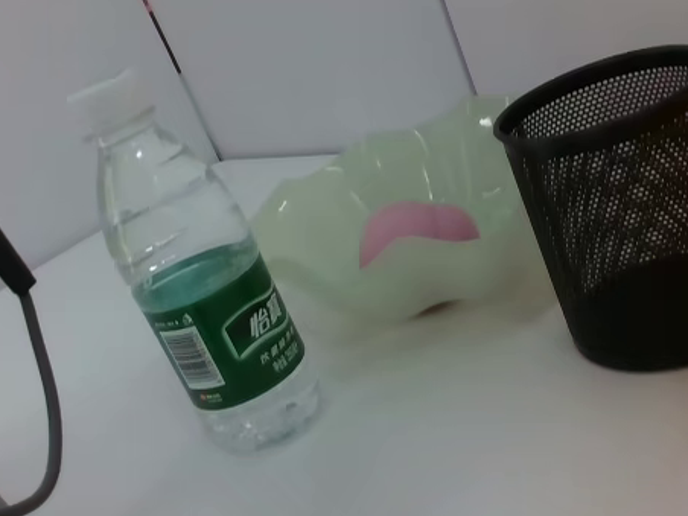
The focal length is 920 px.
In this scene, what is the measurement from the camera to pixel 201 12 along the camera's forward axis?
87.5 centimetres

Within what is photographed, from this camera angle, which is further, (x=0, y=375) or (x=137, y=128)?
(x=0, y=375)

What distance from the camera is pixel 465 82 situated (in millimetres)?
674

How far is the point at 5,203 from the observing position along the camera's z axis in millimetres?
873

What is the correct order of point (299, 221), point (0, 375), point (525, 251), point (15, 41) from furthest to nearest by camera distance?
point (15, 41) → point (0, 375) → point (299, 221) → point (525, 251)

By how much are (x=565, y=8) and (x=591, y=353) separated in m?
0.278

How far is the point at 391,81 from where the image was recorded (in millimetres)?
730

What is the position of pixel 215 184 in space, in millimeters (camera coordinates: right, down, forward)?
(-56, -32, 402)

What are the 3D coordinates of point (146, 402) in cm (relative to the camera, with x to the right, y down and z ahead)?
(-11.1, 8.1, 51.7)

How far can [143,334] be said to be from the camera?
61.5 cm

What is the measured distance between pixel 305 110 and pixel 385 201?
0.271 metres

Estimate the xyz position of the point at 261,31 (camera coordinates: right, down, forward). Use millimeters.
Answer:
(-74, -202, 820)

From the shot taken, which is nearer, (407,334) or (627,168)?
(627,168)

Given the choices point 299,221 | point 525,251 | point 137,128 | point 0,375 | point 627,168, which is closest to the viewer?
point 627,168

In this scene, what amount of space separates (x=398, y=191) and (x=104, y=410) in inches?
8.92

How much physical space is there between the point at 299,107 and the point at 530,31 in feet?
0.940

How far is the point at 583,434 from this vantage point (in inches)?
13.61

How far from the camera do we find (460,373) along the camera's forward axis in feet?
1.366

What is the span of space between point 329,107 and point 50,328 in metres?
0.301

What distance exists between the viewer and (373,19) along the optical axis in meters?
0.706

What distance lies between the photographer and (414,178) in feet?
1.961

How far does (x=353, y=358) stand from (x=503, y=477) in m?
0.142

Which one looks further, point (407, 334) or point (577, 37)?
point (577, 37)
